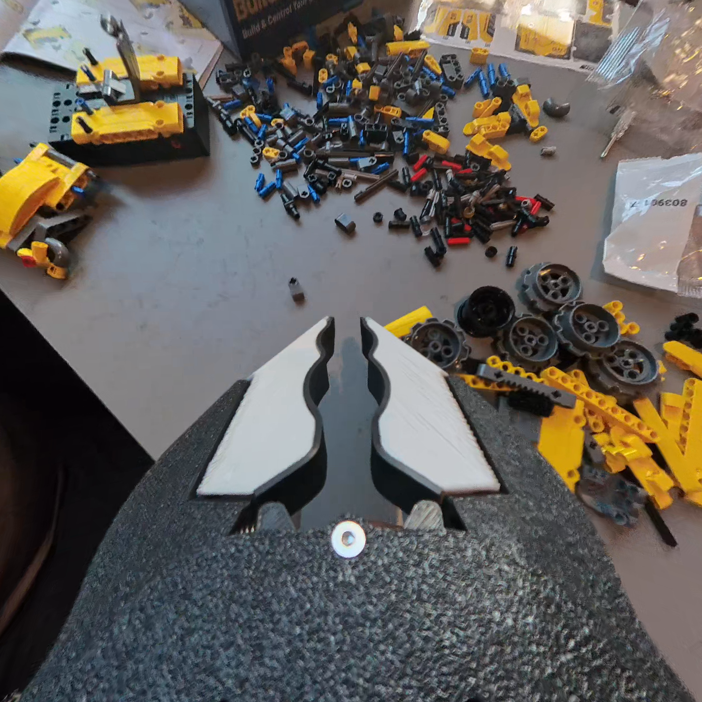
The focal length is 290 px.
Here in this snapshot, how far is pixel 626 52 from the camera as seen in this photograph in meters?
0.220

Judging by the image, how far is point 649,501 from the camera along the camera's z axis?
0.174 metres

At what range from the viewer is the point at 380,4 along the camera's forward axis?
287mm

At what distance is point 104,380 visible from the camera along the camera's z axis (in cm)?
19.4

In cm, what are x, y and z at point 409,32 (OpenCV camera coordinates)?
(5.5, -30.1, 27.8)

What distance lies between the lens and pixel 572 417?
175 mm

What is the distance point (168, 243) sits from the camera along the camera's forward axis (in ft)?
0.720

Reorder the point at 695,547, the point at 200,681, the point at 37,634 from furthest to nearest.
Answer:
1. the point at 37,634
2. the point at 695,547
3. the point at 200,681

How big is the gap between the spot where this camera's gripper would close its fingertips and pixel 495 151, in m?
0.202

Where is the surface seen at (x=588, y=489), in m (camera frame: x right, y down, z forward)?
(0.143, 0.083, 0.178)

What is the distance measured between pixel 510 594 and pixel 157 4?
478mm

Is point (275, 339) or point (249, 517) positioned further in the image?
point (275, 339)

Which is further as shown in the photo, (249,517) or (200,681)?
(249,517)

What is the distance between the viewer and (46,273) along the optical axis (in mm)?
212

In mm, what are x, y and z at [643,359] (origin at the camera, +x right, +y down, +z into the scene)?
(183, 5, 184)

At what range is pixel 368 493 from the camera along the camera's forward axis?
17.8 cm

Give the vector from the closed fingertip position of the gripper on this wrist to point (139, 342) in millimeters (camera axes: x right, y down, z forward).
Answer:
(-144, 8, 48)

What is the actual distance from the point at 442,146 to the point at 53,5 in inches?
14.48

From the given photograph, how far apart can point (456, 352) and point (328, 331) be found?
9.1 cm

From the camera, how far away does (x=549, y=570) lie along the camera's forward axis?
5.1 cm

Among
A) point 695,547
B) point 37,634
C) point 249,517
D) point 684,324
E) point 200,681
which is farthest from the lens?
point 37,634

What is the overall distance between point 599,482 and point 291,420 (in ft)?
0.641

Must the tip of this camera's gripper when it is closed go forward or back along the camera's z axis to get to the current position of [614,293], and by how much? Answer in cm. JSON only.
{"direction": "forward", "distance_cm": 6.0}

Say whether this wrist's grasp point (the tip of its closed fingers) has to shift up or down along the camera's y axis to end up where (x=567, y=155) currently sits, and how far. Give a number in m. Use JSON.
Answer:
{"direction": "up", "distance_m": 0.147}

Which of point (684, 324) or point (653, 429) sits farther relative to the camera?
point (684, 324)

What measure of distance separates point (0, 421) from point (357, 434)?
14.69 inches

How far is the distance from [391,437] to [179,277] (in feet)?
0.677
